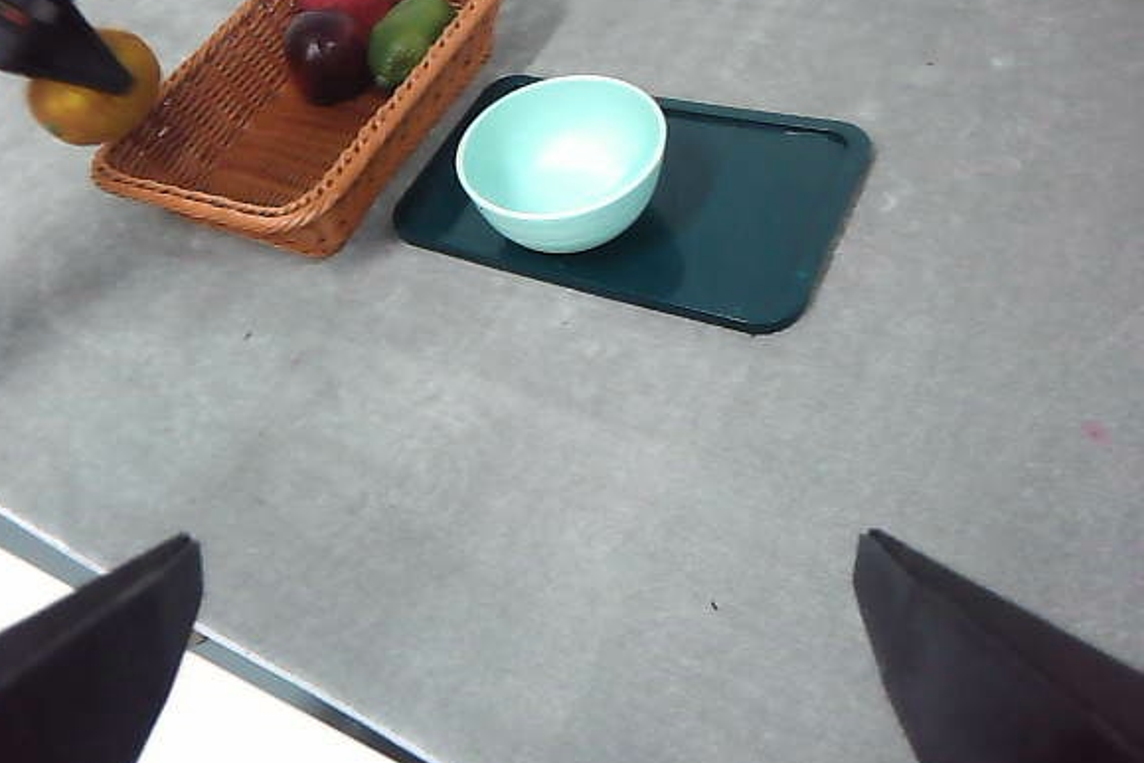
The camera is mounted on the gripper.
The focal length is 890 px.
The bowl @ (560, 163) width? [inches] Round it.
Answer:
5 inches
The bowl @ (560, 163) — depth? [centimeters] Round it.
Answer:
55 centimeters
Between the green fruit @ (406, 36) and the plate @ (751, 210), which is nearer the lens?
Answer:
The plate
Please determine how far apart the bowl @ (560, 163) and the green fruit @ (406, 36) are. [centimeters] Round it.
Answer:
15 centimeters
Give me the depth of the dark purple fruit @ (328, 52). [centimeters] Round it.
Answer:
62 centimeters
